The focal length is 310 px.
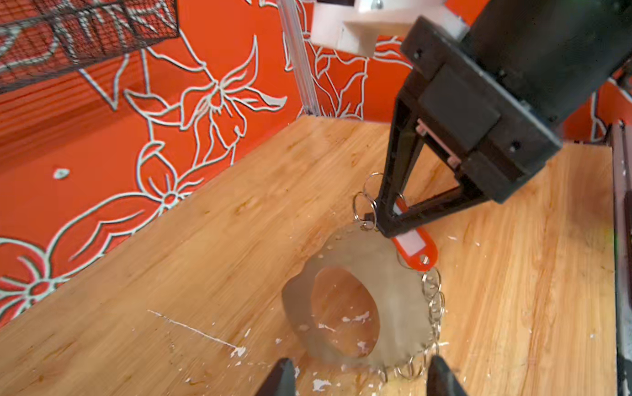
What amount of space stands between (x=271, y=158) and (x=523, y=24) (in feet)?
2.150

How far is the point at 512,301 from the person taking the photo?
0.319m

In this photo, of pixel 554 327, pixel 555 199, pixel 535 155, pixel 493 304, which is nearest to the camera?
pixel 535 155

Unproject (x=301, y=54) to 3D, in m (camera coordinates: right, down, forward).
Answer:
(-0.032, -0.380, 0.884)

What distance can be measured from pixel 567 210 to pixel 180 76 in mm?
731

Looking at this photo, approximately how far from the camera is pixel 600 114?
0.519 meters

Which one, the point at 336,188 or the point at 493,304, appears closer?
the point at 493,304

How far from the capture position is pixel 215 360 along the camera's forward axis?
37.1cm

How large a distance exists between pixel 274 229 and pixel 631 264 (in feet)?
1.581

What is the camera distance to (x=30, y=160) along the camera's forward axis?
0.530m

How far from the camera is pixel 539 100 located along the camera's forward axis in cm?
10.6

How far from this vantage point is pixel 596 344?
0.264 meters

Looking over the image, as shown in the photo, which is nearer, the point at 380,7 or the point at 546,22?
the point at 546,22

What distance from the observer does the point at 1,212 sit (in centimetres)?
51.8

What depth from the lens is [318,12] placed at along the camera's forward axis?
6.84 inches

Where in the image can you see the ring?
[437, 301]

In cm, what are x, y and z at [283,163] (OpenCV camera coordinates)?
(-6.7, -7.4, 70.7)

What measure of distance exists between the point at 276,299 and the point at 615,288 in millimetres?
398

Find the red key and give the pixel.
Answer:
[412, 248]
